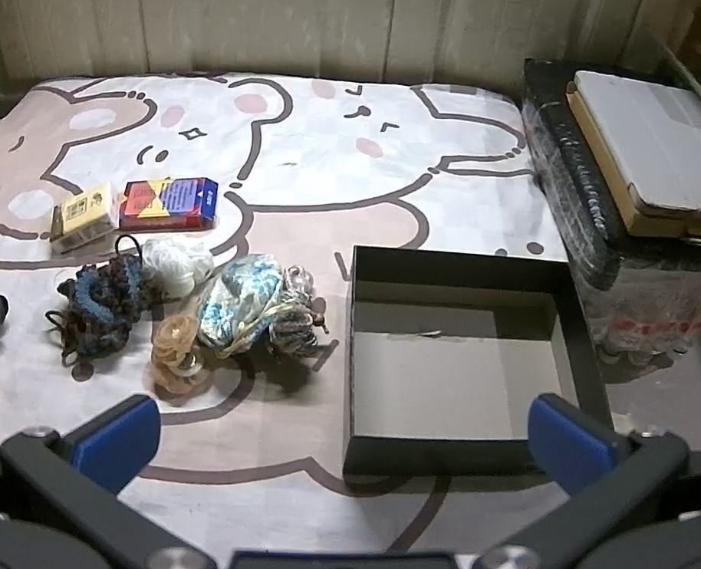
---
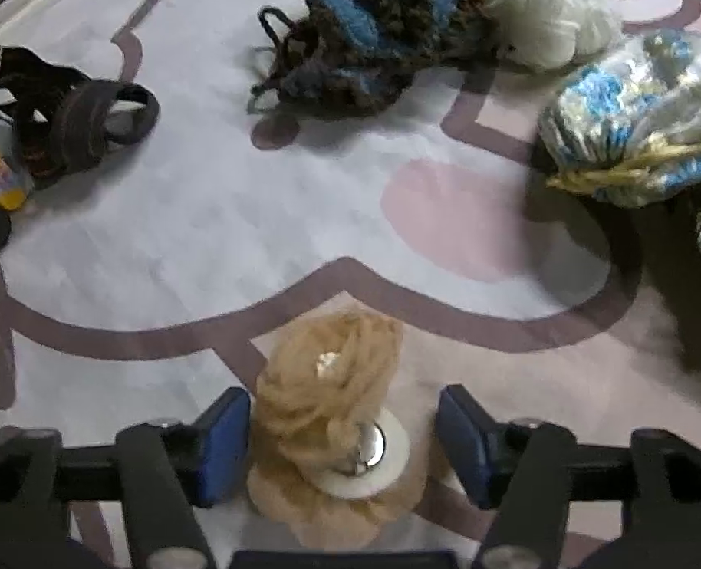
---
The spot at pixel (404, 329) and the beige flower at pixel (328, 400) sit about 0.064 m from each other.
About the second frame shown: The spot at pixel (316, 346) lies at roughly 0.135 m from the camera.
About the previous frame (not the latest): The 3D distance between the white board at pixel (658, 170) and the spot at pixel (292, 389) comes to 0.408 m.
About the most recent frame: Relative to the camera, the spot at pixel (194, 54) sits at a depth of 0.268 m.
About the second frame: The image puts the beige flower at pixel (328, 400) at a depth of 0.123 m.
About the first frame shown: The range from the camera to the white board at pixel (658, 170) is 0.506 m.
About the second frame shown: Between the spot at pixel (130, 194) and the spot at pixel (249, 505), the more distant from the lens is the spot at pixel (130, 194).
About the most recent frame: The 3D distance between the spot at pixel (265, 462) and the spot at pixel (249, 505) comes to 0.038 m.
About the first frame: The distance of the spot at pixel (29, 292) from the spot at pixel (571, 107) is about 0.635 m.
